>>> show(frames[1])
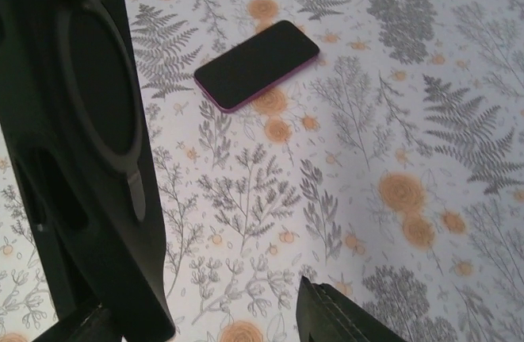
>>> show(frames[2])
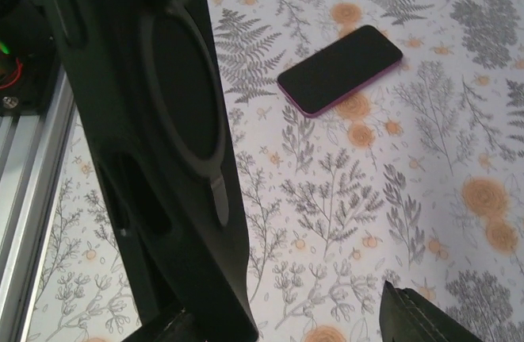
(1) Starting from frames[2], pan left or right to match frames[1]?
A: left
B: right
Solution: B
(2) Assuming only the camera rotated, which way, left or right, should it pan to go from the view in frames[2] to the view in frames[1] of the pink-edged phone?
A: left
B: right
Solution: B
